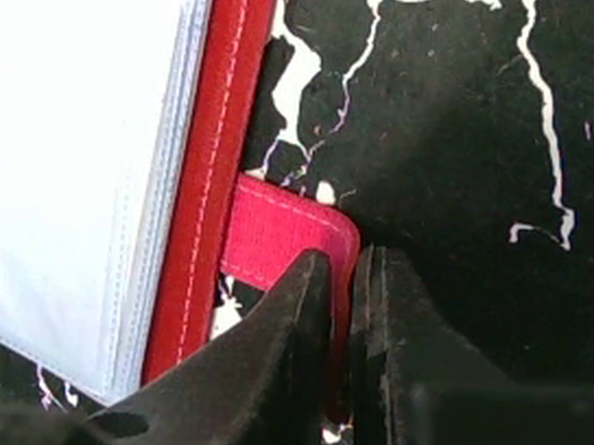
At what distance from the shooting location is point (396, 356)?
0.094 metres

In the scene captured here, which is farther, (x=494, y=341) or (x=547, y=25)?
(x=494, y=341)

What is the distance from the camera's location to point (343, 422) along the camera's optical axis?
171mm

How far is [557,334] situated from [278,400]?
0.074 meters

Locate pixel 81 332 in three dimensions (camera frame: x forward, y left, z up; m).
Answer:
(0.181, 0.043, -0.022)

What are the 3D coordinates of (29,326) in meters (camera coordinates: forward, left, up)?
(0.188, 0.055, -0.021)

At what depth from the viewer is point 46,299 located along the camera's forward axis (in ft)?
0.599

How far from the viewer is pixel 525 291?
141mm

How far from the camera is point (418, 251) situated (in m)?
0.149

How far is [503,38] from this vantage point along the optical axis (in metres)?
0.128

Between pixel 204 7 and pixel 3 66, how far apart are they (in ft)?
0.153

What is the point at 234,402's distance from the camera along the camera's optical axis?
0.268 ft

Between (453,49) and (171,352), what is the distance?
8.4cm

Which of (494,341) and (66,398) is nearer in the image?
(494,341)

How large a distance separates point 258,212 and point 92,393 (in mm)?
59

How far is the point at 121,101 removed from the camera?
15.6cm

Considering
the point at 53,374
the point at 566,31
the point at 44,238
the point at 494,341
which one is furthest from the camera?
the point at 53,374

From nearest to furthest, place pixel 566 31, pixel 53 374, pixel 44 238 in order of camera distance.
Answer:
pixel 566 31 → pixel 44 238 → pixel 53 374

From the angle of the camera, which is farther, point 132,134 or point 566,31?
point 132,134

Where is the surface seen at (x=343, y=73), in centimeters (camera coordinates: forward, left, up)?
(14.3, -0.8, 2.5)

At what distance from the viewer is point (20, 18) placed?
0.160 meters

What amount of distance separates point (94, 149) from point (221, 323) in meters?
0.041

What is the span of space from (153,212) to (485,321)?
0.207 feet
